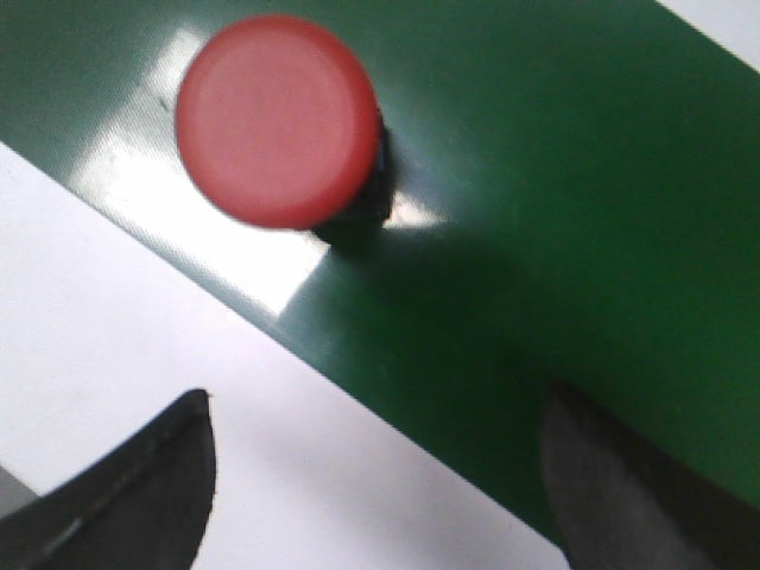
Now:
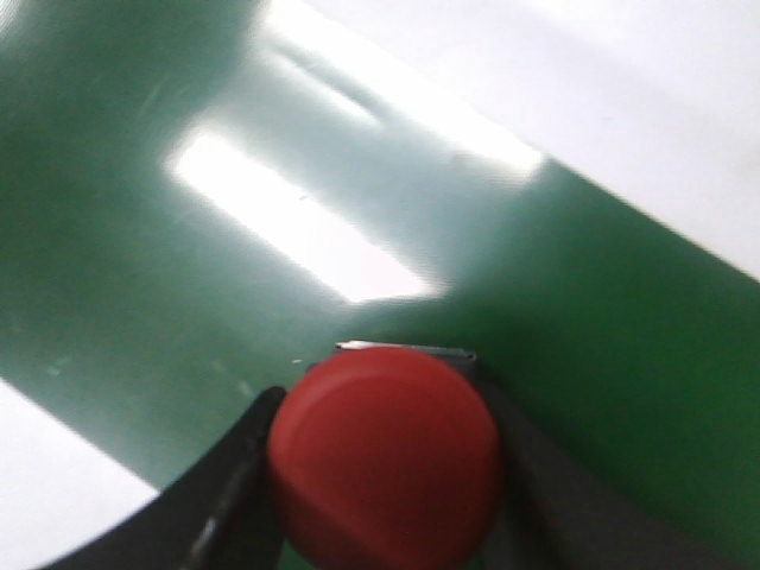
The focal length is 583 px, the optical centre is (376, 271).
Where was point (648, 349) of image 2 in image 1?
[720, 187]
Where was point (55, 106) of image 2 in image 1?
out of view
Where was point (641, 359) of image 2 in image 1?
[712, 196]
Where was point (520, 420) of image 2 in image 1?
on the gripper
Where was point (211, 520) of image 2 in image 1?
on the gripper
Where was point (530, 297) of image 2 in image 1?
[609, 129]
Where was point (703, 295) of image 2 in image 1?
out of view
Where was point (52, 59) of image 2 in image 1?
out of view
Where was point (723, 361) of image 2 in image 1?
out of view
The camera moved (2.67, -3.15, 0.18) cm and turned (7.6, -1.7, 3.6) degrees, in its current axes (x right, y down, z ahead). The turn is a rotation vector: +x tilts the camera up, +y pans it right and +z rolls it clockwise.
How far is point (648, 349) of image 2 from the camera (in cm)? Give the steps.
Same point in image 1: (720, 187)
Lens distortion: small
With the camera's turn undone = (720, 187) rotated by (-7.6, 1.7, -3.6) degrees = (736, 242)
Disparity in y = 242 - 349 = -107 px
Pixels from centre = 242 - 271 = -29 px
Depth = (focal length · move down - pixels from centre · move ahead) / disparity = (583 · (-3.15) - (-29) · 0.18) / (-107) = (-1836.45 - (-5.22)) / (-107) = -1831.23 / (-107) = 17.1 cm
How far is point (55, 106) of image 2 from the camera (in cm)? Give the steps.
Same point in image 1: out of view, so can't triangulate
Depth by eye ≈ 19.9 cm
